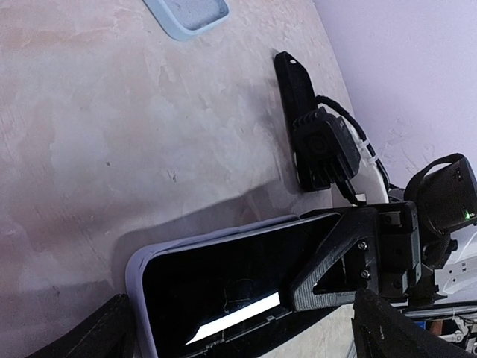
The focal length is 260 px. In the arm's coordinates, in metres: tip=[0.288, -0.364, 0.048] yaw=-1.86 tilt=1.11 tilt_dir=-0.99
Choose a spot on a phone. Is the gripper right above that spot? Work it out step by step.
Phone: at (216, 284)
Where the gripper would land: (202, 303)
Error right in the image ~ 0.007 m
Error up in the image ~ 0.008 m
Image right, in the arm's axes = (cos(yaw), sin(yaw)) = (cos(-1.86), sin(-1.86)) = (-0.285, -0.958)
Image up, in the arm's axes = (-sin(yaw), cos(yaw)) = (0.958, -0.285)
Move = error right * image right + error up * image up = 0.007 * (-0.285, -0.958) + 0.008 * (0.958, -0.285) = (0.006, -0.009) m
New position = tip + move = (0.288, -0.364) + (0.006, -0.009) = (0.294, -0.373) m
Distance to move = sqrt(0.006**2 + (-0.009)**2) = 0.011 m
Lined up (within 0.02 m)? 0.011 < 0.02, so yes
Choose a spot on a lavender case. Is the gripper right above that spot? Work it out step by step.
Lavender case: at (136, 286)
Where the gripper would land: (202, 303)
Error right in the image ~ -0.029 m
Error up in the image ~ 0.008 m
Image right, in the arm's axes = (cos(yaw), sin(yaw)) = (cos(-1.86), sin(-1.86)) = (-0.285, -0.958)
Image up, in the arm's axes = (-sin(yaw), cos(yaw)) = (0.958, -0.285)
Move = error right * image right + error up * image up = -0.029 * (-0.285, -0.958) + 0.008 * (0.958, -0.285) = (0.016, 0.026) m
New position = tip + move = (0.288, -0.364) + (0.016, 0.026) = (0.304, -0.338) m
Distance to move = sqrt(0.016**2 + 0.026**2) = 0.031 m
Lined up (within 0.02 m)? 0.031 >= 0.02, so no
